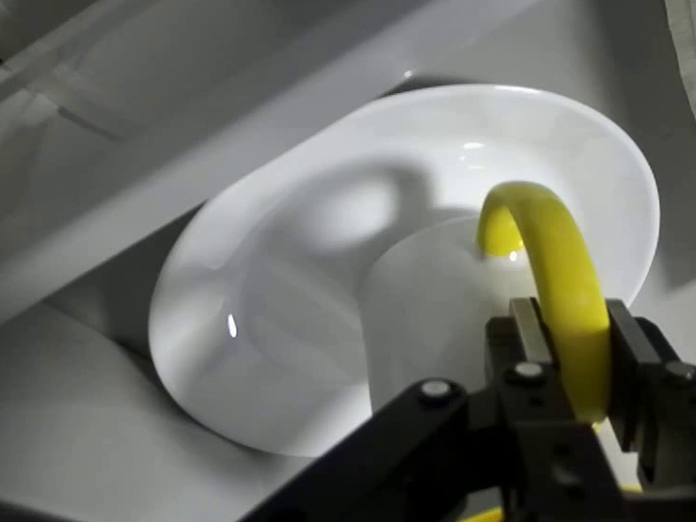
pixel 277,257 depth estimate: 22 cm
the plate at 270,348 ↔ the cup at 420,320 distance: 8 cm
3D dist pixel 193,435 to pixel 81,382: 5 cm
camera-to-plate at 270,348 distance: 25 cm
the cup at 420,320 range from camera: 19 cm
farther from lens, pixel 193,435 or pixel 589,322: pixel 193,435
